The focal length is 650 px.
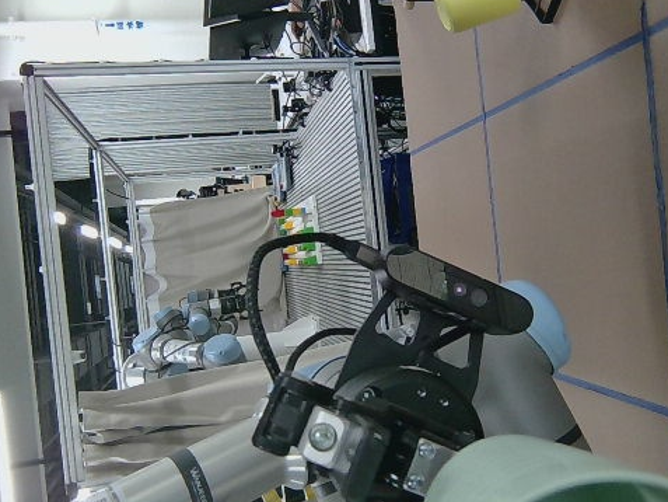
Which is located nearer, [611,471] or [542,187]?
[611,471]

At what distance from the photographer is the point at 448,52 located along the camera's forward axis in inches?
46.02

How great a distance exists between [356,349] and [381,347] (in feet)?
0.04

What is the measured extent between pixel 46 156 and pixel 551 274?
61.36 inches

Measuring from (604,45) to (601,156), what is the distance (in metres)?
0.13

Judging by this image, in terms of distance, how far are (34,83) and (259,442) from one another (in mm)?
1934

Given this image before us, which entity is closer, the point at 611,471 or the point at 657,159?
the point at 611,471

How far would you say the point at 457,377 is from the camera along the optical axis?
1.067ft

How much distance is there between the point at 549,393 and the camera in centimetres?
38.7

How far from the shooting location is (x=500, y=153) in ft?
3.32

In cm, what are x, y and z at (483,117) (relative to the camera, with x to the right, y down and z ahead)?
(24.7, -22.0, 105.4)

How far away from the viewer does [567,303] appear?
2.828 ft

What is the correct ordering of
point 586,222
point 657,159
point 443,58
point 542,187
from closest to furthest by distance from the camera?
point 657,159 < point 586,222 < point 542,187 < point 443,58

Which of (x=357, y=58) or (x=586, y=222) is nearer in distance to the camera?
(x=586, y=222)

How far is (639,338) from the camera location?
0.72 m

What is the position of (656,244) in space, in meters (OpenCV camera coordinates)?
(0.344, -0.007, 0.673)

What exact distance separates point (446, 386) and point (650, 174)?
48.6 cm

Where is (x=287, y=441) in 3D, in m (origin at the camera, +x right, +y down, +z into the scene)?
(-0.019, 0.079, 0.269)

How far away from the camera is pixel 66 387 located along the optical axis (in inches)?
72.49

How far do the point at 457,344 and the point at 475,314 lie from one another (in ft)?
0.07

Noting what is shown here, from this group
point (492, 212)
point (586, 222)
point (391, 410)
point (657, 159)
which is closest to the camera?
point (391, 410)

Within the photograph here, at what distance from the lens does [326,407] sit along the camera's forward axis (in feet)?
0.89

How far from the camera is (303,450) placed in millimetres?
268
